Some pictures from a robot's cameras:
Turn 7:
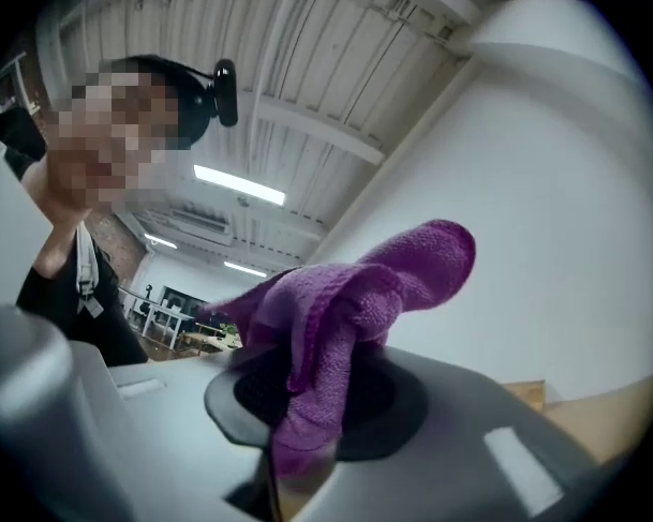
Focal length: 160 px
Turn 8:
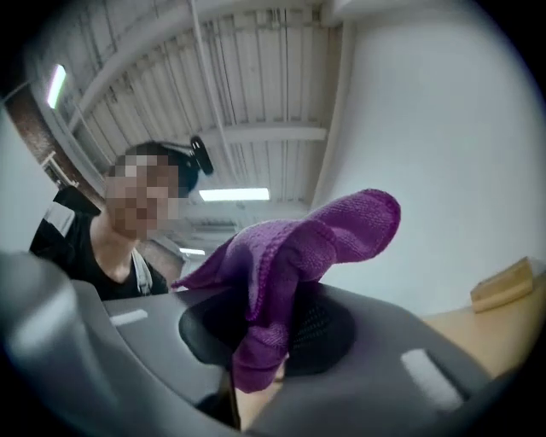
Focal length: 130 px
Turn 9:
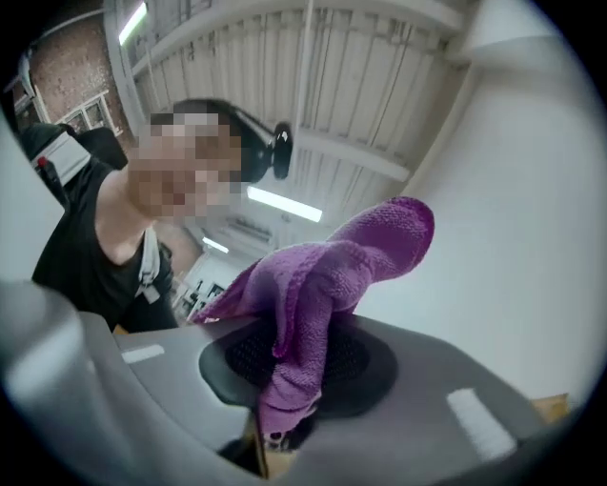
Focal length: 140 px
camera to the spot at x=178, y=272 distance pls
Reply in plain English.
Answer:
Looks like 4.24 metres.
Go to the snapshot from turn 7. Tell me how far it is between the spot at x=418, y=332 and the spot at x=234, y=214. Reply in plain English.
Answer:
Best guess: 3.26 metres.
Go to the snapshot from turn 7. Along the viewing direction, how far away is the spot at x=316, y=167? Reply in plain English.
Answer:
1.81 metres from the camera.
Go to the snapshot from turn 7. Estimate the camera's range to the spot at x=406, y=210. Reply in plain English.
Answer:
Depth: 1.10 metres.
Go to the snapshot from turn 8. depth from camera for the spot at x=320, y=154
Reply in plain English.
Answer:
About 1.62 metres.
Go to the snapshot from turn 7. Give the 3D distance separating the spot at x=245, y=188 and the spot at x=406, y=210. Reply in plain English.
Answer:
About 1.57 metres apart.
